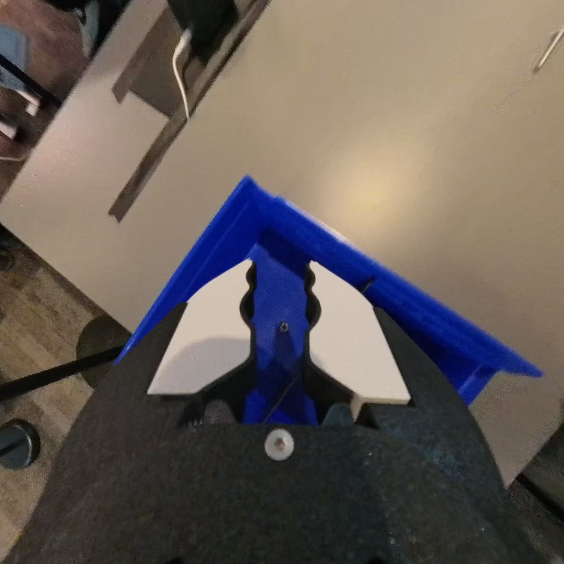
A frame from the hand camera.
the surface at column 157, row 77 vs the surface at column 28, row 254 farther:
surface at column 28, row 254
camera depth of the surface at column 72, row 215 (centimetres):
34.0
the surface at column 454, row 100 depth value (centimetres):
28.2
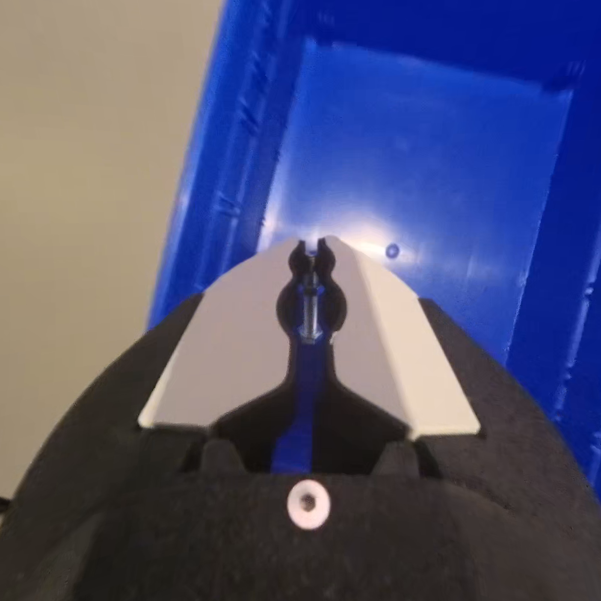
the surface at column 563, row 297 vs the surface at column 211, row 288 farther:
surface at column 563, row 297
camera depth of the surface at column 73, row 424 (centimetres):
6.7
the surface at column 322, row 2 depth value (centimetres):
18.8
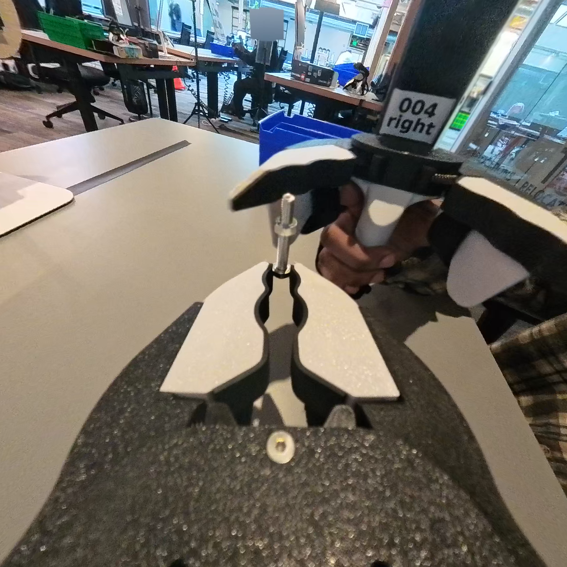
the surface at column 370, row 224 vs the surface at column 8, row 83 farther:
surface at column 8, row 83
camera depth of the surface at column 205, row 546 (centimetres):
3.8
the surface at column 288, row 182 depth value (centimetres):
11.7
